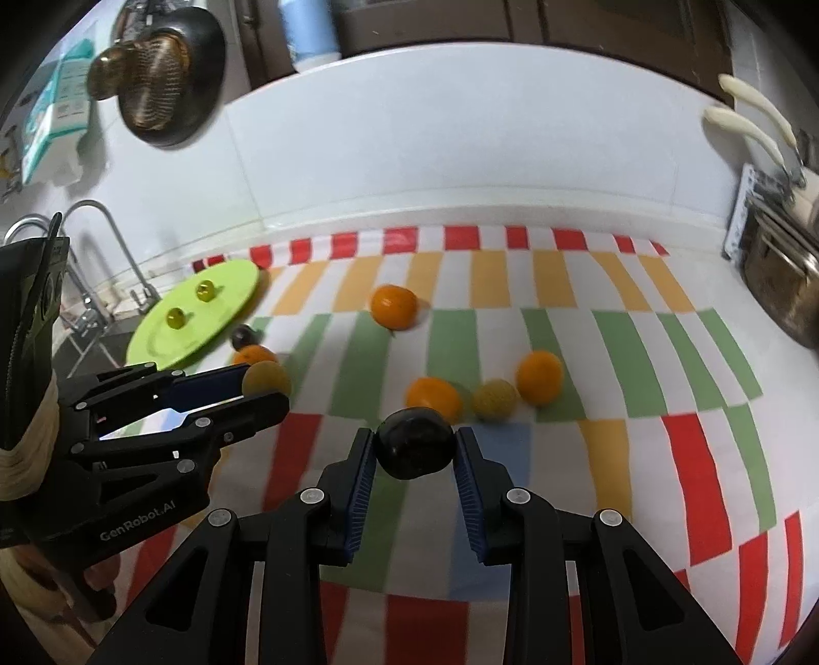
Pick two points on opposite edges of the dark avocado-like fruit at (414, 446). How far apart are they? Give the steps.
True span ≈ 2.7 cm
Edge pixels: (404, 409), (423, 475)
Apparent span = √((423 - 404)² + (475 - 409)²) = 69 px
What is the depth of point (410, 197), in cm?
35.9
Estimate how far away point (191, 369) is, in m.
0.28
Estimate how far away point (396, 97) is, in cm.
26.8
